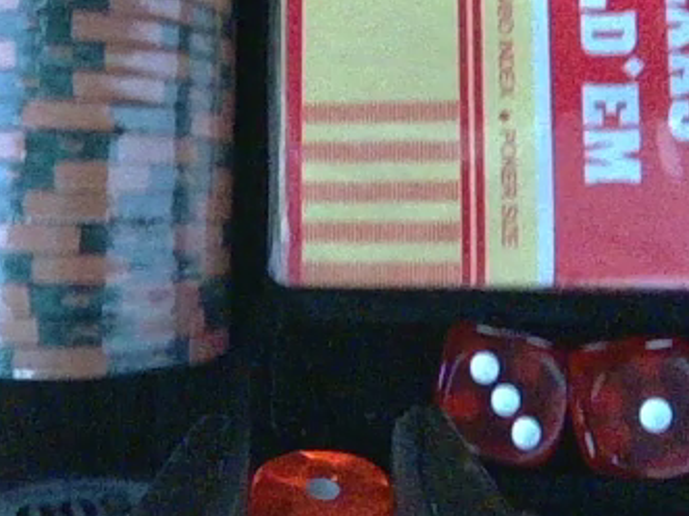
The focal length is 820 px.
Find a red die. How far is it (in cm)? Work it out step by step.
Position in the image: (642, 394)
Endpoints: (634, 339), (652, 477)
Size in the image = √((652 − 634)² + (477 − 339)²) = 139 px
Actual size ≈ 1.7 cm
Depth = focal length × actual size ÷ size in the image = 820 × 1.7 ÷ 139 = 10.0 cm
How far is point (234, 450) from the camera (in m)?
0.09
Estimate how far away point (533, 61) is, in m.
0.10
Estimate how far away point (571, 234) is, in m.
0.10
